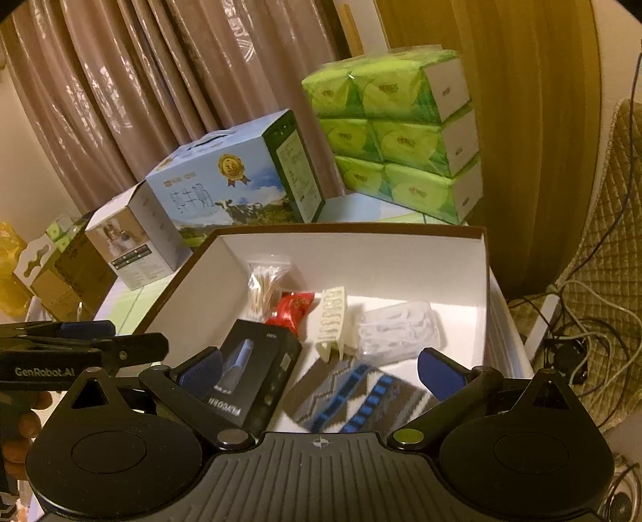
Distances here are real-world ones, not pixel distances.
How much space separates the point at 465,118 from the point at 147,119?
4.649ft

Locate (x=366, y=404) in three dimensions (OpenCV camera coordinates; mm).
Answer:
(44, 117, 262)

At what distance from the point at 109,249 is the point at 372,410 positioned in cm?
57.5

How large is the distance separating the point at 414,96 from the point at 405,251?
0.641 feet

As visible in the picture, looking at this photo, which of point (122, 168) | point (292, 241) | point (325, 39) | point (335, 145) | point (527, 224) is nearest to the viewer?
point (292, 241)

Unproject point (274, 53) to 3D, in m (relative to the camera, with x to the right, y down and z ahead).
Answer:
(-0.189, -0.940, 0.988)

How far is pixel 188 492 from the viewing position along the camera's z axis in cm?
3.9

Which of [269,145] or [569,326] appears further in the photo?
[569,326]

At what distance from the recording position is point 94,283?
1067 mm

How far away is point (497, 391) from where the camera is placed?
0.073m

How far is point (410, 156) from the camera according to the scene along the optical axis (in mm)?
397

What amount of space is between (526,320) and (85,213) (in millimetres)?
2259

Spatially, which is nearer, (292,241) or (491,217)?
(292,241)

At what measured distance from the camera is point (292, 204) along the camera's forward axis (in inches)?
18.05

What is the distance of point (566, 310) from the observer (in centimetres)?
54.8

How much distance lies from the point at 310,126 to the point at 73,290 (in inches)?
47.55

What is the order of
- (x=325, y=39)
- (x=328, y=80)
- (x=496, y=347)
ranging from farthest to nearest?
1. (x=325, y=39)
2. (x=328, y=80)
3. (x=496, y=347)

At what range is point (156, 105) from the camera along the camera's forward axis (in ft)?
3.623

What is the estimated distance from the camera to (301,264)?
38.3cm

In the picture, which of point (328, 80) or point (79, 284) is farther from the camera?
point (79, 284)

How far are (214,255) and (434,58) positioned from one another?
384 mm

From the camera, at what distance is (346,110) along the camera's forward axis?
0.420 meters

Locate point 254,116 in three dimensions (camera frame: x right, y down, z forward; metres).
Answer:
(-0.294, -0.732, 1.194)
